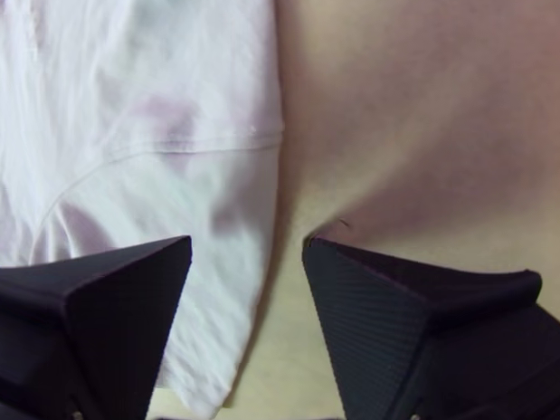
**Question:** Is the surface at (431, 147) or the surface at (36, 243) the nearer one?
**Answer:** Of the surface at (431, 147) and the surface at (36, 243), the lower depth value goes to the surface at (431, 147).

**Question:** What's the distance from my viewpoint to the surface at (167, 157)?
**Answer:** Measured from the camera, the surface at (167, 157) is 12.3 cm away.

**Question:** Say whether the surface at (317, 18) is located less than 4 cm from the camera that shot this. True or false?
**Answer:** False.

**Question:** What's the z-distance of the surface at (149, 336) from the camera?
**Answer:** Relative to the camera, the surface at (149, 336) sits at a depth of 7.5 cm.

**Question:** What's the z-distance of the surface at (331, 34) from the camera?
**Answer:** Seen from the camera, the surface at (331, 34) lies at a depth of 8.8 cm.

**Question:** 3.3 cm: is the surface at (360, 260) farther than that from the camera? True or false?
**Answer:** True.

**Question:** How far is the surface at (167, 157) to the surface at (331, 34)?
**Answer:** The straight-line distance between the surface at (167, 157) and the surface at (331, 34) is 8.1 cm.

**Question:** how far is it the surface at (149, 336) to the surface at (317, 18)
**Answer:** The actual distance between the surface at (149, 336) and the surface at (317, 18) is close to 10.9 cm.

